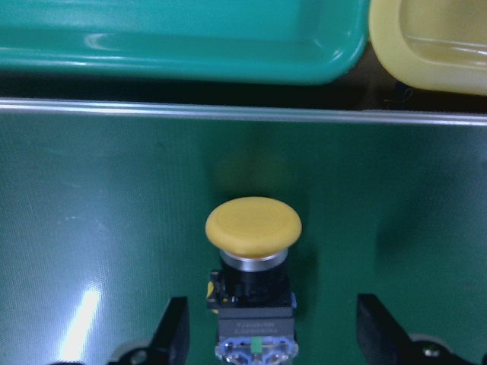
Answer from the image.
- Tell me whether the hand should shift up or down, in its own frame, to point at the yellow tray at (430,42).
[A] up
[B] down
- A
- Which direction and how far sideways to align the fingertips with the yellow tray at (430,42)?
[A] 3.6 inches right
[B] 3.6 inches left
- A
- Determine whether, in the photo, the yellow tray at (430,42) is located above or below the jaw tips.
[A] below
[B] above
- B
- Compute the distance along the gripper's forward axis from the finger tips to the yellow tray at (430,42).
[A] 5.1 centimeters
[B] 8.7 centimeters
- A
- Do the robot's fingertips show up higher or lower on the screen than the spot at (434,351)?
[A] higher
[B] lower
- A
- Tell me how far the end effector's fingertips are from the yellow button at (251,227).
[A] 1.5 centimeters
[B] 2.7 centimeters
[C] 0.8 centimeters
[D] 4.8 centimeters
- D
